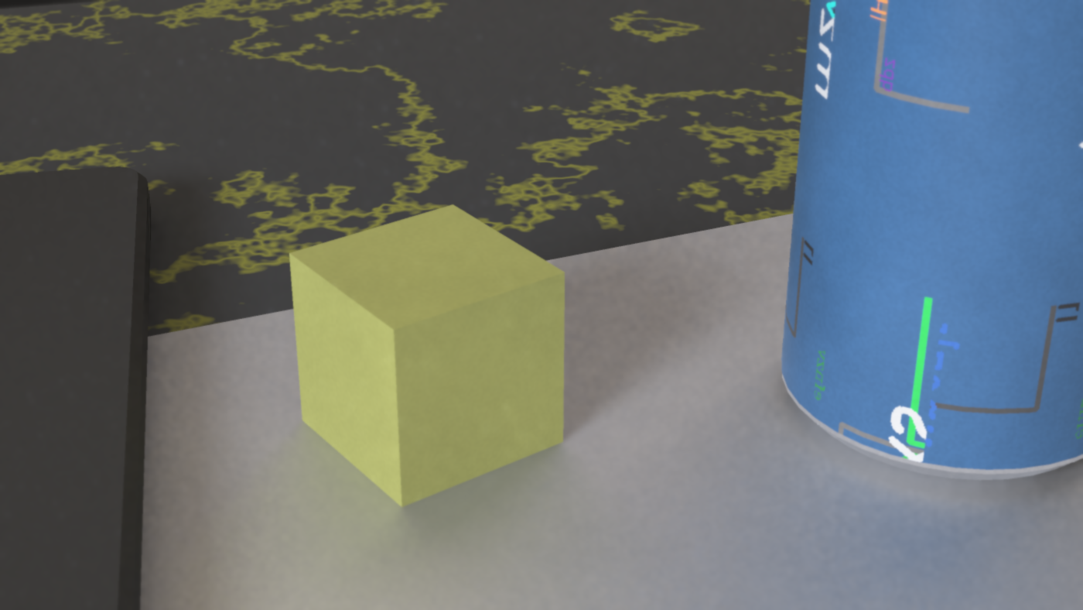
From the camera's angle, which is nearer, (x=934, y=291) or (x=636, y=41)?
(x=934, y=291)

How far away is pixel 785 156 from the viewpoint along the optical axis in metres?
0.43

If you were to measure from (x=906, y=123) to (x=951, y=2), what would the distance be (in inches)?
0.86

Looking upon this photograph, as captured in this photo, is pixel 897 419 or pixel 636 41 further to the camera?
pixel 636 41

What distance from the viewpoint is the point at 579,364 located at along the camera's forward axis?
33.4 centimetres

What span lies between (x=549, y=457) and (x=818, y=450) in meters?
0.05

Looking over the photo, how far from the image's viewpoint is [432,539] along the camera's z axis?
0.28 metres

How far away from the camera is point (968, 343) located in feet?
0.92

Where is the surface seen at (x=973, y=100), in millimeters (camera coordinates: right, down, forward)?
(69, -33, 261)

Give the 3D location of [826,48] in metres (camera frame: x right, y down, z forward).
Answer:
(0.049, -0.044, 0.280)

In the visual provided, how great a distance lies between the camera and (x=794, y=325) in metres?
0.31

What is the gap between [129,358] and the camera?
12.31 inches

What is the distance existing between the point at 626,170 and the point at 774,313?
0.272 feet

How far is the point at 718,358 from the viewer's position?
1.105 ft

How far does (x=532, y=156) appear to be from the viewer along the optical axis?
43.1 cm

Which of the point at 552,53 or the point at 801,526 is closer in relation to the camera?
the point at 801,526

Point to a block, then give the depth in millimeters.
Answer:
(429, 350), 280 millimeters

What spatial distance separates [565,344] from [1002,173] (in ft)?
0.35
